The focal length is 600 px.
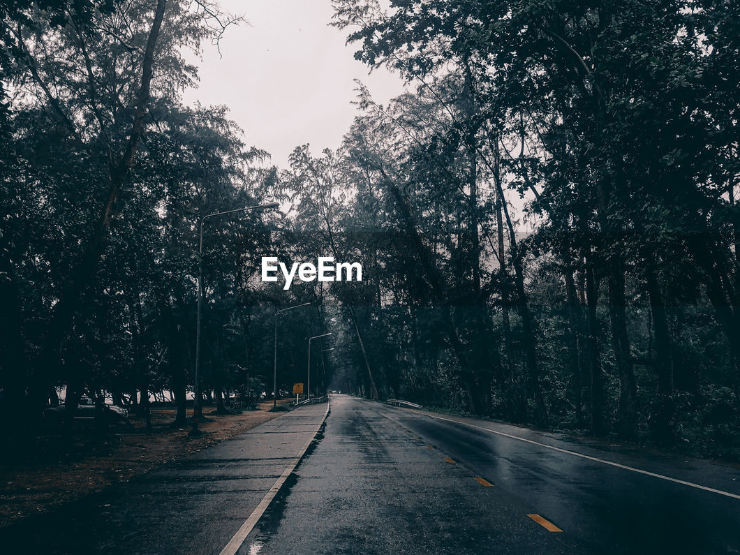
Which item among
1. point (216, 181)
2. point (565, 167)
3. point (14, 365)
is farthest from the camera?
point (216, 181)

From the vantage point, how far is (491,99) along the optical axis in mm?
19422

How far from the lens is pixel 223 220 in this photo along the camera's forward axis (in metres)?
31.6

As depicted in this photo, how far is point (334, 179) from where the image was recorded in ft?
171

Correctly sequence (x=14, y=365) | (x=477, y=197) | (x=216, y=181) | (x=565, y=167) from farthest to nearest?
(x=477, y=197) > (x=216, y=181) > (x=565, y=167) > (x=14, y=365)

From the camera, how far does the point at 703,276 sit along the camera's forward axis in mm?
15403

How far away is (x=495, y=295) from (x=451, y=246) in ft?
19.9

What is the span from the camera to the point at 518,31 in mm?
16981

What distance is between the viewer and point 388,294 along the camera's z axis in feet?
193

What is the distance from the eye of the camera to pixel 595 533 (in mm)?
6666

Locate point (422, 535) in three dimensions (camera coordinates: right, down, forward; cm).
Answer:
(57, 284, 664)

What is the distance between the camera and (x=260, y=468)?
12.8 metres

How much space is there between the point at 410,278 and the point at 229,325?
1597 cm

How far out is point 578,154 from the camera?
57.0 ft

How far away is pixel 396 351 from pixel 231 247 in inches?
1489

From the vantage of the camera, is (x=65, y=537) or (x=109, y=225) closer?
(x=65, y=537)

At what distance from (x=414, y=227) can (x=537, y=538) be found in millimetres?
34090

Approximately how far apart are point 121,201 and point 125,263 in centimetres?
309

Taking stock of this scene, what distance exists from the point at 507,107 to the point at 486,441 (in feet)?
34.8

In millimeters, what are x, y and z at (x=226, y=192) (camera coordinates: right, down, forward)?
(-7326, -4358, 30535)

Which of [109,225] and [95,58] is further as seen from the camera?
[95,58]

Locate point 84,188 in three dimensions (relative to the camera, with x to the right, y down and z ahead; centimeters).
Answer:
(-840, -263, 1758)

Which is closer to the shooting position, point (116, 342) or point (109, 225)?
point (109, 225)
